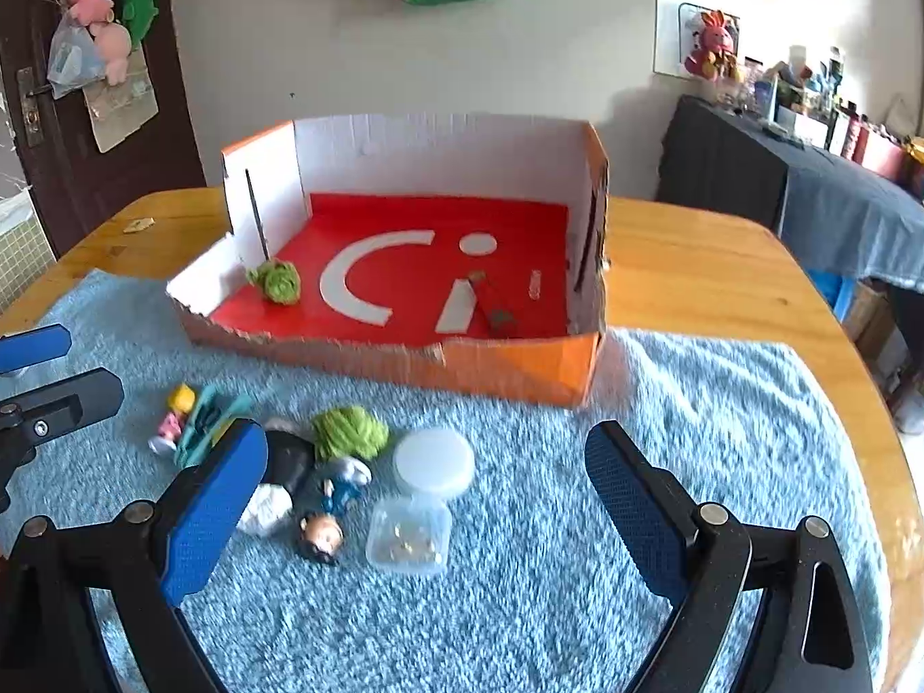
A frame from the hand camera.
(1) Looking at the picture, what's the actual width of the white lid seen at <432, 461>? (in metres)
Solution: Approximately 0.037 m
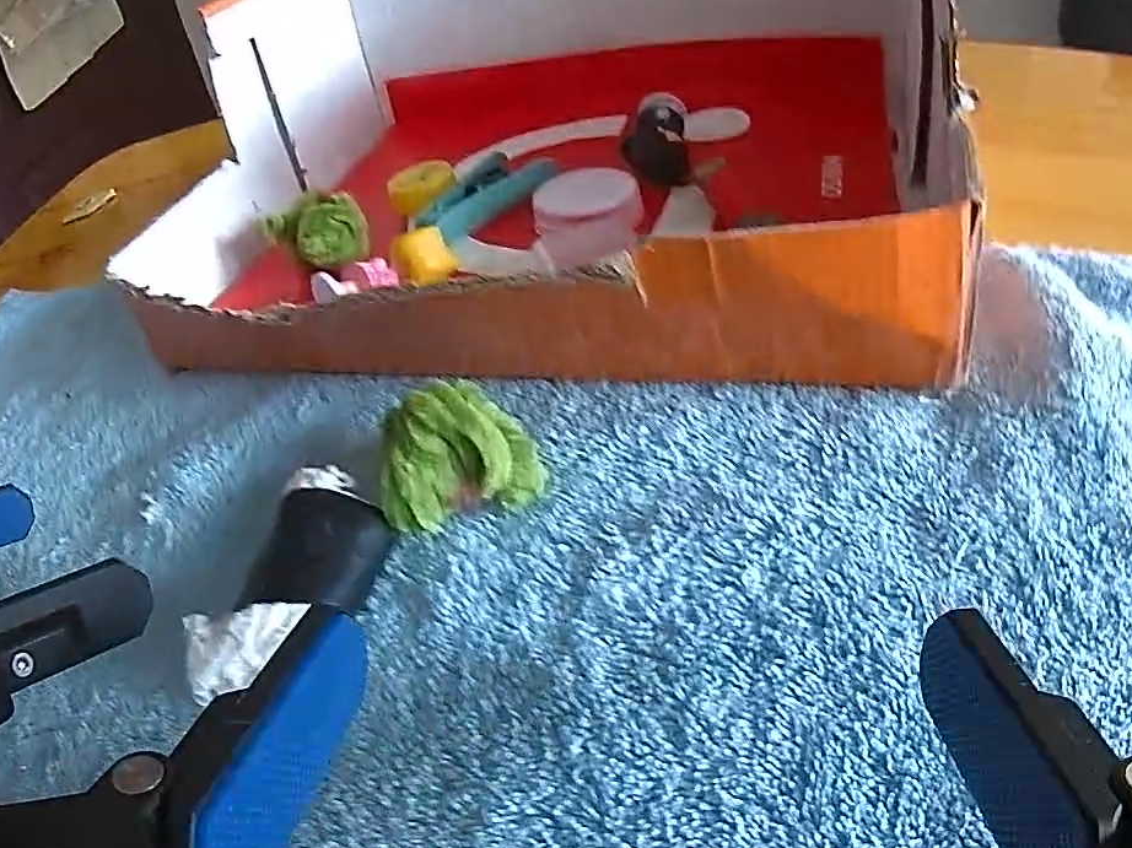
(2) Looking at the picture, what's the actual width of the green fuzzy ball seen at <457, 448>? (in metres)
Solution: Approximately 0.035 m
